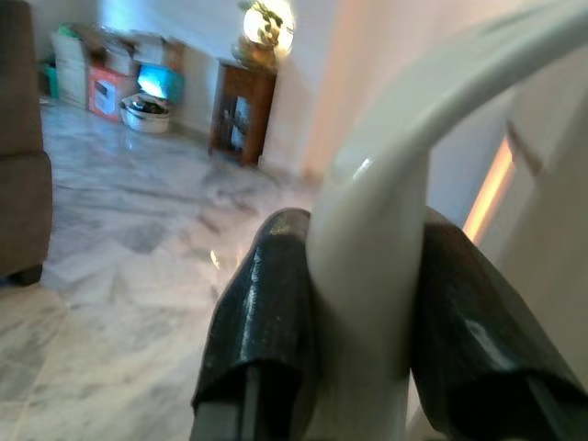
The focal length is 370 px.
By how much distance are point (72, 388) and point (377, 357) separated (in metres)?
1.074

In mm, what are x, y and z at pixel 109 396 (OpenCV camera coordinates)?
(-446, 437, 900)

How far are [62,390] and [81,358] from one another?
0.093m

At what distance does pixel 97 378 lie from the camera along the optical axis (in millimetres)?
932

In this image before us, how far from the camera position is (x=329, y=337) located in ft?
0.218

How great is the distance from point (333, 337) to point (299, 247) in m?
0.017

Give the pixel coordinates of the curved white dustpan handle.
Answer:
(396, 175)

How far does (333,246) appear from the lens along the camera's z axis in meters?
0.061

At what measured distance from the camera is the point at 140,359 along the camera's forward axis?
1.003 metres

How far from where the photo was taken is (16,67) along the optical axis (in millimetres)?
892

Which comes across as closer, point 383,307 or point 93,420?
point 383,307

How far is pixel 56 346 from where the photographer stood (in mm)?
985

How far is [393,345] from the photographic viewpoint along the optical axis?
0.220ft

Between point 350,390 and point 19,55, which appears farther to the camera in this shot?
point 19,55

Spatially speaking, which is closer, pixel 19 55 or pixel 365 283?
pixel 365 283

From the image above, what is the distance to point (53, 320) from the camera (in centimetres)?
106.3

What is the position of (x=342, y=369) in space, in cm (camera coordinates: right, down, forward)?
(0.9, 2.8, 6.8)

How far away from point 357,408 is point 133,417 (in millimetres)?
987
